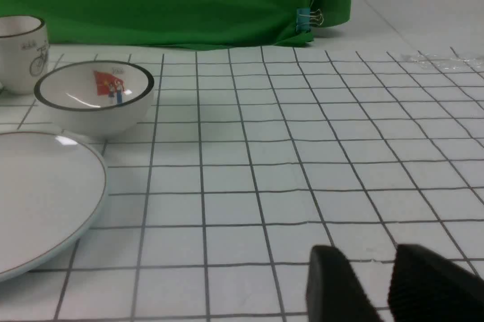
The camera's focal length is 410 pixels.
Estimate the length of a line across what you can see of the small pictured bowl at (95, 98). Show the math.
Real span ≈ 10.7 cm
Edge pixels: (37, 99), (153, 99)
Span in the image = 153 - 37 = 116 px
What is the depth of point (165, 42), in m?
0.647
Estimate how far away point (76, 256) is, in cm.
30.3
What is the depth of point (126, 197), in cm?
35.8
